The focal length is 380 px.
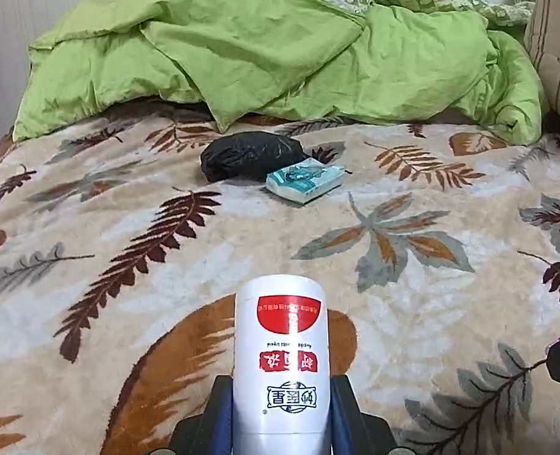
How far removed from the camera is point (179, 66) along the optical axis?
55.0 centimetres

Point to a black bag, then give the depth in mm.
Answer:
[250, 157], 404 mm

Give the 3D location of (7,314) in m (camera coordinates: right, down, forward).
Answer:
(-0.224, 0.061, 0.241)

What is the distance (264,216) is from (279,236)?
0.04 m

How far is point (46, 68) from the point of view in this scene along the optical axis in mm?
623

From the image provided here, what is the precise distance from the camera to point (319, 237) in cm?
33.5

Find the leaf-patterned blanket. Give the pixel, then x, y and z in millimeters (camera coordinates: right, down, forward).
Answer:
(435,274), at (129, 35, 289)

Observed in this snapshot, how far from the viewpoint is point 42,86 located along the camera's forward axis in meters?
0.61

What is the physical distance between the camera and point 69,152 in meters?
0.54

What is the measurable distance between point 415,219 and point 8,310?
0.39 m

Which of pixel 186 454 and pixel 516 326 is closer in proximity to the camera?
pixel 186 454

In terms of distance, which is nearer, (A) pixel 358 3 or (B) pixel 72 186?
(B) pixel 72 186

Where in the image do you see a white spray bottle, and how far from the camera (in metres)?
[281, 370], 0.098 metres

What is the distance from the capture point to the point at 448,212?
1.229 ft

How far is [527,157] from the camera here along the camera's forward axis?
20.75 inches

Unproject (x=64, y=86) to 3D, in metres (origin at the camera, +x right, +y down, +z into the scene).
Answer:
(-0.401, -0.283, 0.591)

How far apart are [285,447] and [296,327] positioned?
0.113ft

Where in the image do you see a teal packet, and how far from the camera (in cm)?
[304,180], 38.0 cm

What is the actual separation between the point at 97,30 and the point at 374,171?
53.6cm

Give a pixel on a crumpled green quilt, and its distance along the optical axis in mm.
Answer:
(271, 47), 579 mm

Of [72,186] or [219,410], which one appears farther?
[72,186]

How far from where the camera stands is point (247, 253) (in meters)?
0.31
